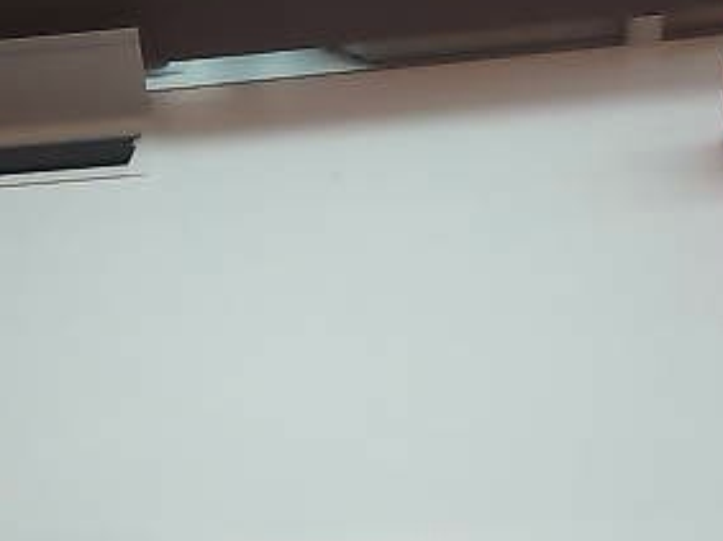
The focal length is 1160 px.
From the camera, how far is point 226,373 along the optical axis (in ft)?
1.47

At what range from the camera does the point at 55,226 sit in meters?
0.59

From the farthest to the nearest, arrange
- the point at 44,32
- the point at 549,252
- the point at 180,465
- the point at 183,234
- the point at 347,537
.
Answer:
the point at 44,32, the point at 183,234, the point at 549,252, the point at 180,465, the point at 347,537

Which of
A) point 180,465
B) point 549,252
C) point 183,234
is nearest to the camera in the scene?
point 180,465

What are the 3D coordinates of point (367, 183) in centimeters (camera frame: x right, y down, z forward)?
(0.3, -4.5, 60.9)

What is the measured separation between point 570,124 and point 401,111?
103mm

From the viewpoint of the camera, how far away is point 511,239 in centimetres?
53.5

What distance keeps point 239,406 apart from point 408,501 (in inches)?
3.38

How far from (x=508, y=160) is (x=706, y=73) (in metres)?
0.17

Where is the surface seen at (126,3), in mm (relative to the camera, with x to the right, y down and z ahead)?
(-148, -167, 739)

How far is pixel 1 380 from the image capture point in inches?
17.89

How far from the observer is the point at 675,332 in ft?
1.47

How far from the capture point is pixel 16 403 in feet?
1.44

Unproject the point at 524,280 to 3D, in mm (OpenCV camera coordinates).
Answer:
(68, 5, 498)

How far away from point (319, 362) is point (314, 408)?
0.109 ft

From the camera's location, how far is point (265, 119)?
71.2 cm

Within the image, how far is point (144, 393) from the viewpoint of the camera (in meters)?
0.44

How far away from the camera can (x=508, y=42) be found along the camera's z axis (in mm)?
776

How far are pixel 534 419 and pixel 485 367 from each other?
38 millimetres

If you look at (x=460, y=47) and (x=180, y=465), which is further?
(x=460, y=47)

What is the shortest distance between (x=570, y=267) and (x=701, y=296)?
0.06 metres

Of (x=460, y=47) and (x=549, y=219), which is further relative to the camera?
(x=460, y=47)

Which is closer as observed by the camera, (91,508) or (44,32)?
(91,508)
